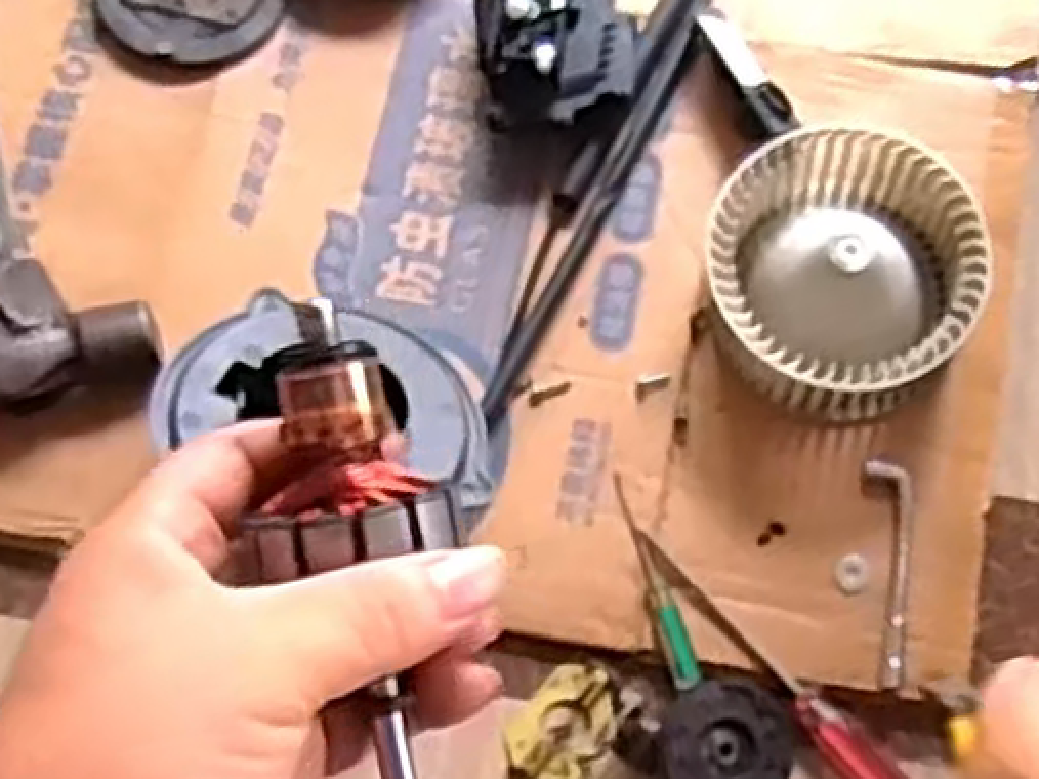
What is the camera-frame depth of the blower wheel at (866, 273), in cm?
77.3
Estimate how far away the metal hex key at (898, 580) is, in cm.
75.8
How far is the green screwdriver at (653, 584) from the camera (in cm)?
76.4
